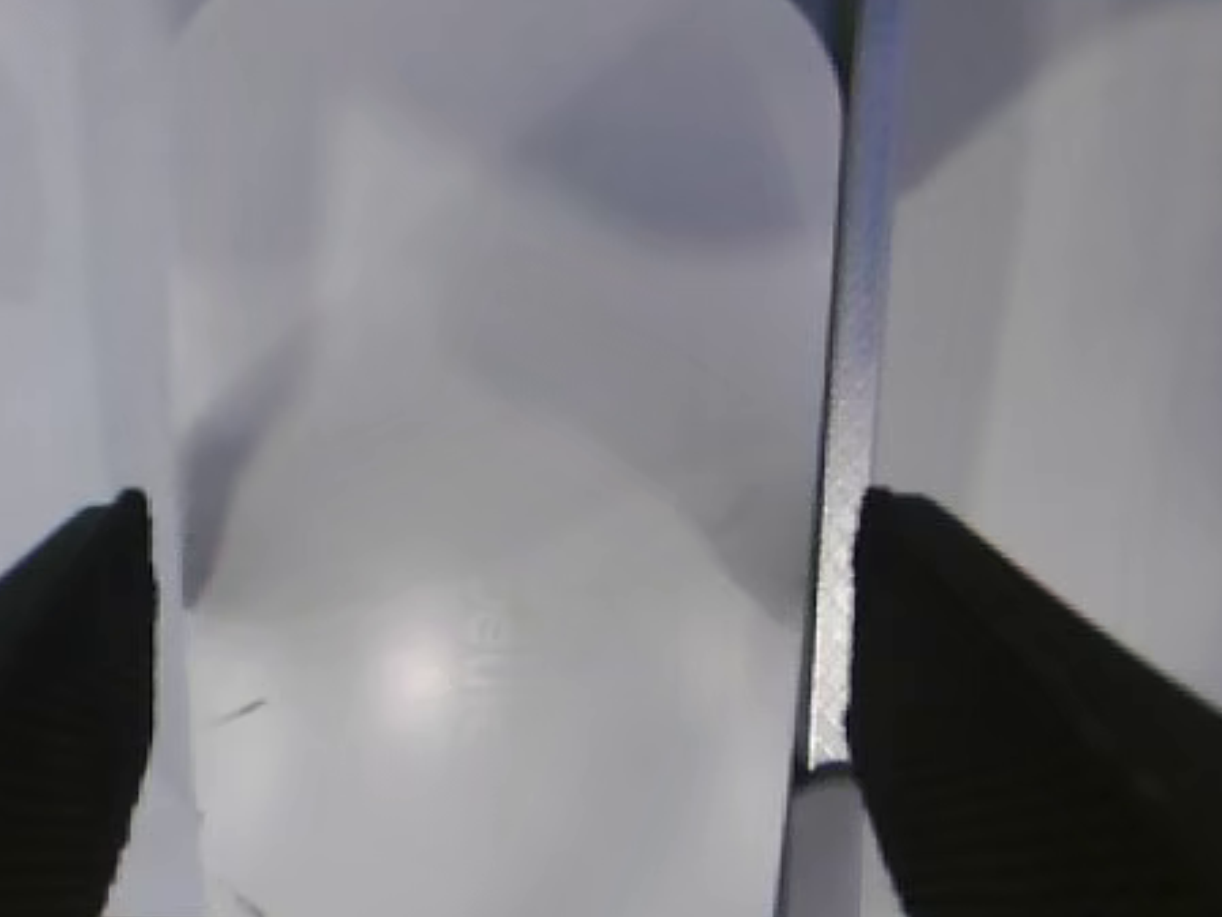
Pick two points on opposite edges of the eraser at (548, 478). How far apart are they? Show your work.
Actual span: about 6.3 cm
Edges: (180, 478), (812, 478)
Span in pixels = 812 - 180 = 632 px
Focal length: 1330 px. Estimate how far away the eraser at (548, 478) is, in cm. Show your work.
Depth = focal length * actual span / span in pixels = 1330 * 6.3 / 632 = 13.3 cm
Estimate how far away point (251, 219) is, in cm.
12.8
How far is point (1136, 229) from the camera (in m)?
0.163
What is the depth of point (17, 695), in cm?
9.0
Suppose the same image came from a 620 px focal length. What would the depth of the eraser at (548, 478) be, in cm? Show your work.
Depth = focal length * actual span / span in pixels = 620 * 6.3 / 632 = 6.2 cm
